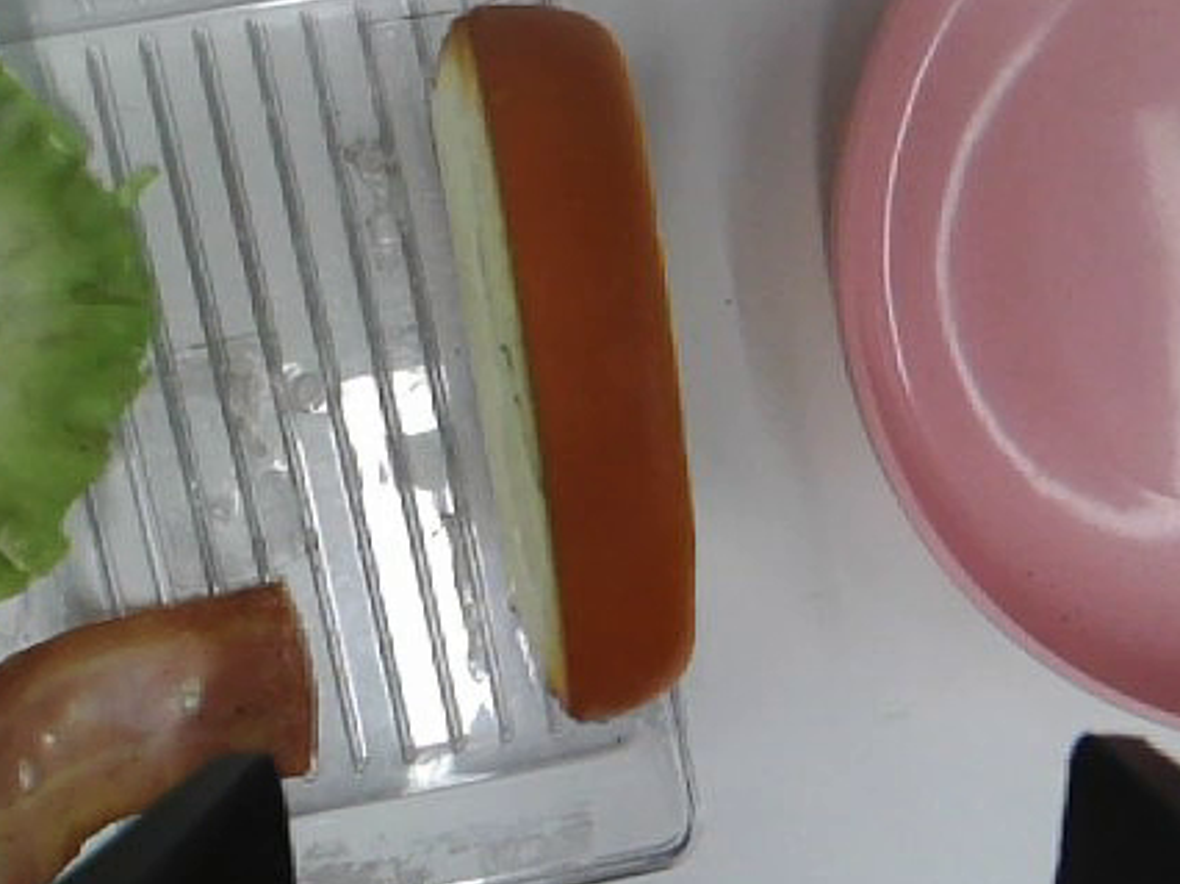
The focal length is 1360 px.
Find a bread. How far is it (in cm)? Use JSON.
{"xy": [577, 350], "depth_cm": 16.1}
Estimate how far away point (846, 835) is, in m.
0.32
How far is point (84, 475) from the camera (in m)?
0.28
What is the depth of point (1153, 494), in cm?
30.9
